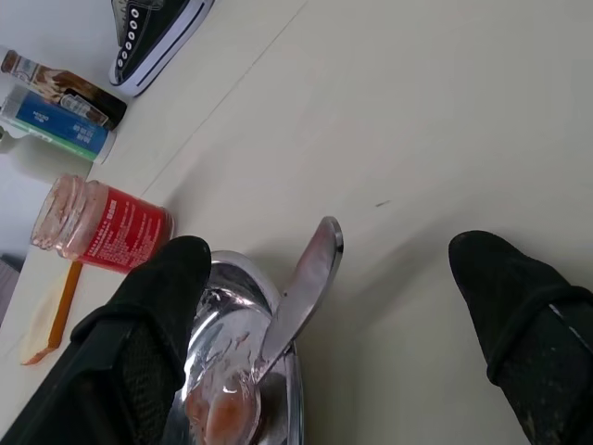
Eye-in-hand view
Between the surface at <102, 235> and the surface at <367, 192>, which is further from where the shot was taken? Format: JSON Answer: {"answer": "surface at <102, 235>"}
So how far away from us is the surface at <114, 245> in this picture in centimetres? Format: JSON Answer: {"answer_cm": 26}
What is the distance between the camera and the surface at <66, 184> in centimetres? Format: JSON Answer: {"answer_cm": 25}
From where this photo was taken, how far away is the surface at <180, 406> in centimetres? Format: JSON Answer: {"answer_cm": 17}
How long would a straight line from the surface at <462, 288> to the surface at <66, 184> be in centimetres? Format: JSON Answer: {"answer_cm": 26}
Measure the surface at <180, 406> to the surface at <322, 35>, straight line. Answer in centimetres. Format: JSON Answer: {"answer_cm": 23}
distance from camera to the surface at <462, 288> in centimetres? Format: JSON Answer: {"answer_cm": 9}
